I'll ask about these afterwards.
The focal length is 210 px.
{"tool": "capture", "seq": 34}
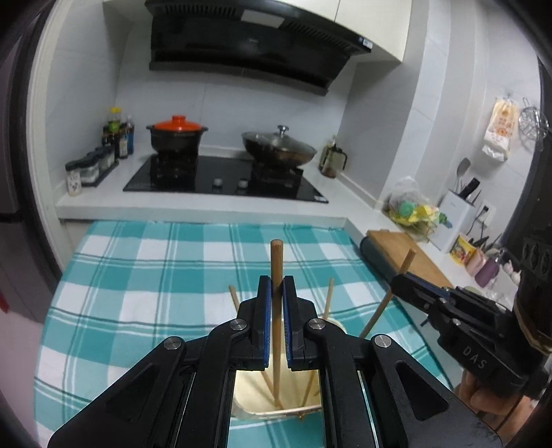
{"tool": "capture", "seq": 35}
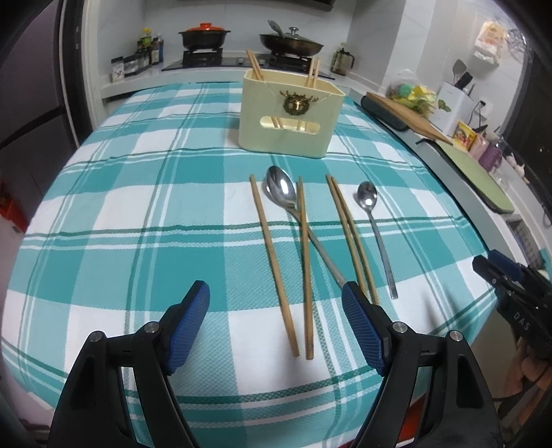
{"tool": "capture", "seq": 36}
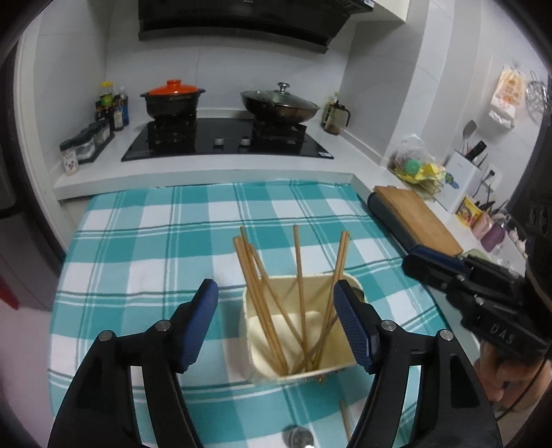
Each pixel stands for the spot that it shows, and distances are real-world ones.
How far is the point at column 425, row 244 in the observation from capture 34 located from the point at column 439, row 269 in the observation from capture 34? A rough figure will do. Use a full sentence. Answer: The segment joining the point at column 425, row 244 in the observation from capture 34 and the point at column 439, row 269 in the observation from capture 34 has a length of 156 mm.
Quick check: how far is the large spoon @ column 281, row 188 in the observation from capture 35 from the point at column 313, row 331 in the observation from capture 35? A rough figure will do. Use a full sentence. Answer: The real-world distance between the large spoon @ column 281, row 188 in the observation from capture 35 and the point at column 313, row 331 in the observation from capture 35 is approximately 167 mm.
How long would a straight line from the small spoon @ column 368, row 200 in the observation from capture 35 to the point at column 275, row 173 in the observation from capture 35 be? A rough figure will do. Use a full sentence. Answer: A string stretched from the small spoon @ column 368, row 200 in the observation from capture 35 to the point at column 275, row 173 in the observation from capture 35 would measure 135 mm.
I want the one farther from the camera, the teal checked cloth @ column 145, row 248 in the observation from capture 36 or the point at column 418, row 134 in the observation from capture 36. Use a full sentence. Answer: Given the teal checked cloth @ column 145, row 248 in the observation from capture 36 and the point at column 418, row 134 in the observation from capture 36, the farther one from the lens is the point at column 418, row 134 in the observation from capture 36.
